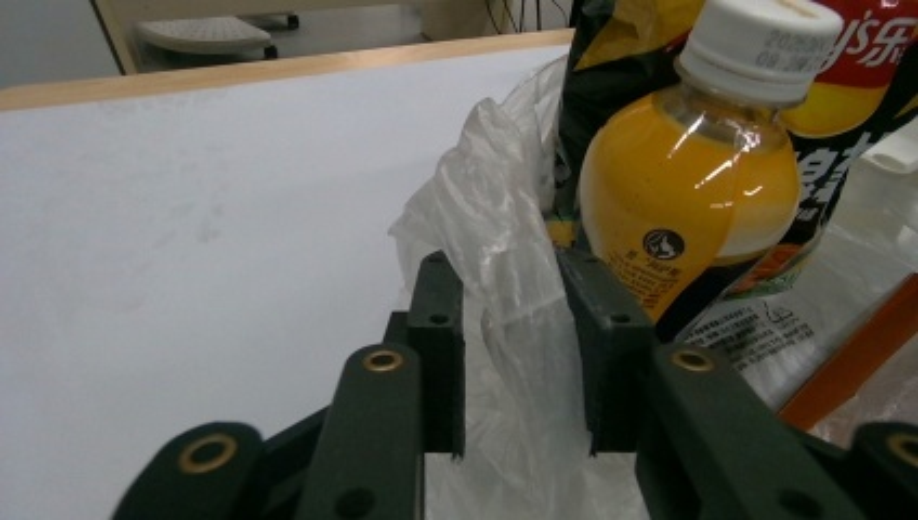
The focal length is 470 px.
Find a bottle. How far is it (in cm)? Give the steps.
Pixel: (689, 183)
Edges: (651, 95), (793, 213)
Size in the image = √((793 - 651)² + (213 - 95)²) = 185 px
True size ≈ 4.9 cm
Depth = focal length × true size / size in the image = 470 × 4.9 / 185 = 12.4 cm
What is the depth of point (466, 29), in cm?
176.6
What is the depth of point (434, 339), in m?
0.08
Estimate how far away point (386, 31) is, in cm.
202.5
